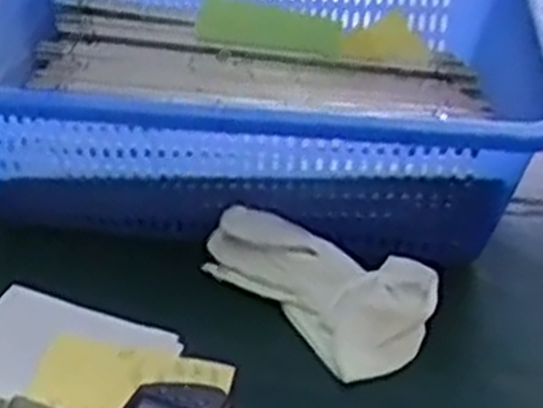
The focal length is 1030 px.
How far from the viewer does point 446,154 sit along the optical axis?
1.663 feet

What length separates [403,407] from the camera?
499 millimetres

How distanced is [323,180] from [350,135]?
0.039 m

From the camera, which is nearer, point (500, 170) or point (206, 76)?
point (500, 170)

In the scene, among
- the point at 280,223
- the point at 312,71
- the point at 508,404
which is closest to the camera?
the point at 508,404

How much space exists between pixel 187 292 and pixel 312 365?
0.081 meters

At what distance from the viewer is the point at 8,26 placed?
2.134 feet

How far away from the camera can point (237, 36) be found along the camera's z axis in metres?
0.667

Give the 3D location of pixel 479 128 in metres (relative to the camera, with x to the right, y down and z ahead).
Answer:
(0.096, -0.035, 0.488)

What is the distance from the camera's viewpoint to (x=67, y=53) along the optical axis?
26.36 inches

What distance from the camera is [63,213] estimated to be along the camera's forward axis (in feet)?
1.880

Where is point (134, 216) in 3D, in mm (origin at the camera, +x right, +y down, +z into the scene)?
(-76, 7, 568)

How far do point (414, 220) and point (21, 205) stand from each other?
21.8 cm

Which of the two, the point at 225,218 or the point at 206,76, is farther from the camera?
the point at 206,76

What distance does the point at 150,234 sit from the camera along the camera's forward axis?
575 mm

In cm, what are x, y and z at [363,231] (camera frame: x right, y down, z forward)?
(4.9, 1.5, 56.6)

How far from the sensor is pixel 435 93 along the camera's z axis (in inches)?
25.12

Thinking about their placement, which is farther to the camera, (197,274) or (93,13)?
(93,13)

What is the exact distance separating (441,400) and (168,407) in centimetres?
13.3

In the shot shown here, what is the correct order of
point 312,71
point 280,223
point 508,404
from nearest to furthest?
point 508,404
point 280,223
point 312,71

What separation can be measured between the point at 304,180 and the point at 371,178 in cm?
3.4

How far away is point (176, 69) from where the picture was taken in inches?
25.86

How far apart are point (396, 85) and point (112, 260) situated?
0.688 feet
